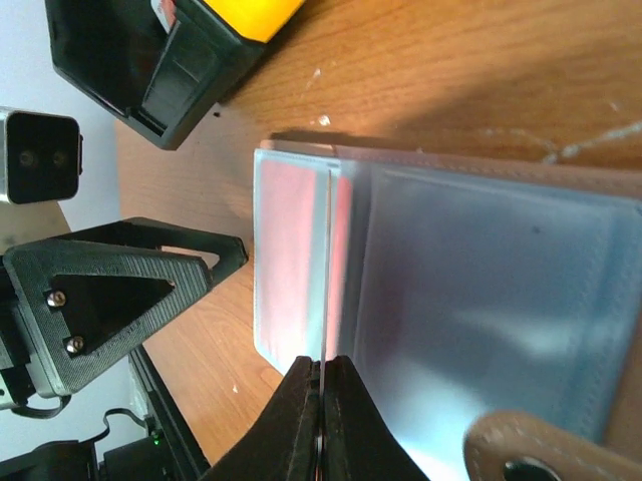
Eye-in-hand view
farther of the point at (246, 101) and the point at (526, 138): the point at (246, 101)
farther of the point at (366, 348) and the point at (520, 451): the point at (366, 348)
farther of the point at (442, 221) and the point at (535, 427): the point at (442, 221)
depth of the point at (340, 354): 13.4cm
